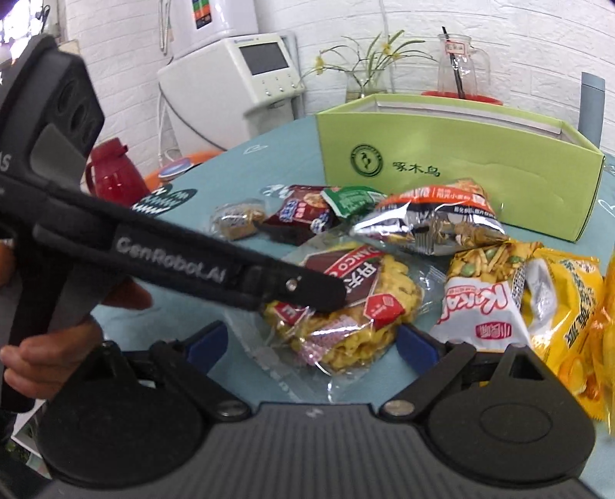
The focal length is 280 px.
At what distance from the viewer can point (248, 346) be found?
0.536 feet

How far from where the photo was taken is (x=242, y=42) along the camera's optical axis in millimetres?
597

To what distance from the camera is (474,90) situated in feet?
1.63

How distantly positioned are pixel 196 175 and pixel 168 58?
81.6 centimetres

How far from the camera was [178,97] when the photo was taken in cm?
77.7

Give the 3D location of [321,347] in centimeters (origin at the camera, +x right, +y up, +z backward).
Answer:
(0.2, -4.3, -12.9)

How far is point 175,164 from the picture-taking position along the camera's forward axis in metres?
0.78

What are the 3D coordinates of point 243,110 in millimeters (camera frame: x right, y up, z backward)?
(-199, 391, -688)

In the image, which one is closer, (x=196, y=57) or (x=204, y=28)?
(x=204, y=28)

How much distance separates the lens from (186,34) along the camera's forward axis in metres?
0.62

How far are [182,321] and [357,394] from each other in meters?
0.14

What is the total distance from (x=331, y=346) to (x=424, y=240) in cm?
8.6

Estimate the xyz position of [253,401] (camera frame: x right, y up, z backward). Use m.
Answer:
(-0.035, -0.081, -0.140)

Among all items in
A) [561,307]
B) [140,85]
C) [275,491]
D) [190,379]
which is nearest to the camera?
[275,491]

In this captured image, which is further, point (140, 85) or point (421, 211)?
point (140, 85)

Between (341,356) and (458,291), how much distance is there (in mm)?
69

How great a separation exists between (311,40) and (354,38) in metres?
0.14

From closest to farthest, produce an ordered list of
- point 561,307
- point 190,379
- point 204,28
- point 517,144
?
point 190,379 < point 561,307 < point 517,144 < point 204,28

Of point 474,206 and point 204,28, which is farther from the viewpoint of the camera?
point 204,28

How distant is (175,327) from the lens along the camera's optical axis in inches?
7.51

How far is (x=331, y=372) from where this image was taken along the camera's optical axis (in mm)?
132

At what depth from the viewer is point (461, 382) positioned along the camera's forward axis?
0.241 feet

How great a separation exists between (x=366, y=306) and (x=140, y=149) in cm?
111.6
